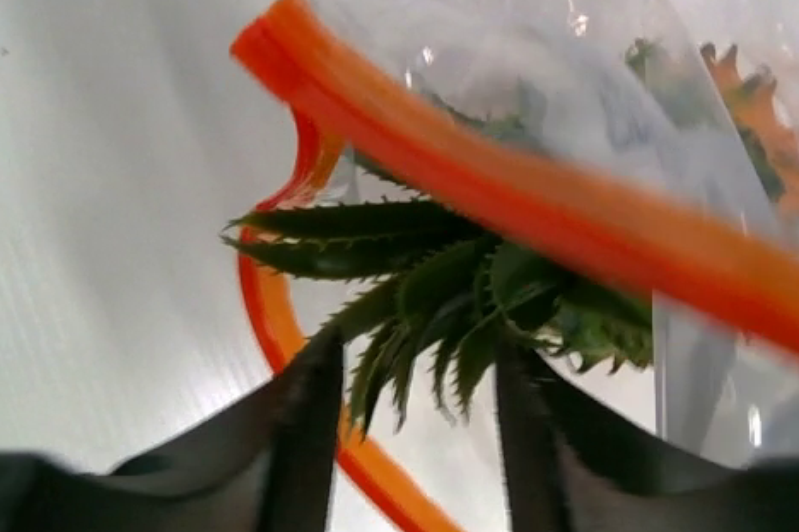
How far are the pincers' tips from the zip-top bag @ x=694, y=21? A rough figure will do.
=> About 23 centimeters.
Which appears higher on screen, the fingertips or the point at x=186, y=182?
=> In the shot, the point at x=186, y=182 appears higher than the fingertips.
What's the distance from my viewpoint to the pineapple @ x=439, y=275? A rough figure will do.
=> 15 centimeters from the camera.
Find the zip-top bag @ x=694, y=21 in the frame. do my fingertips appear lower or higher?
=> In the frame, the fingertips appear lower than the zip-top bag @ x=694, y=21.
